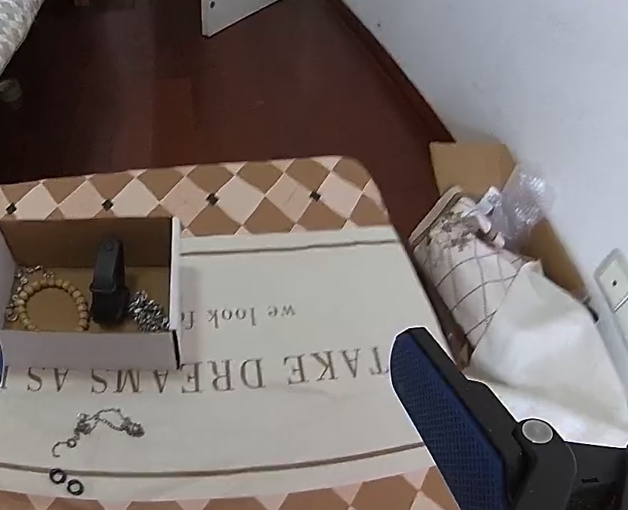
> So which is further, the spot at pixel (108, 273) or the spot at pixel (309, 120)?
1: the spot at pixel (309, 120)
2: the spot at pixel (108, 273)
1
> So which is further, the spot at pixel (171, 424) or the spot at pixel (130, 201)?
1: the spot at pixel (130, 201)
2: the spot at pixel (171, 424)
1
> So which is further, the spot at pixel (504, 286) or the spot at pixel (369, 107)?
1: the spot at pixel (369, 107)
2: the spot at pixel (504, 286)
1
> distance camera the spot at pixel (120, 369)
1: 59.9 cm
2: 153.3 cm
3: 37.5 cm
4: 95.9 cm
3
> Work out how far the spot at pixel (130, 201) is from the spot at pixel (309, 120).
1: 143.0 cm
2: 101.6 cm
2
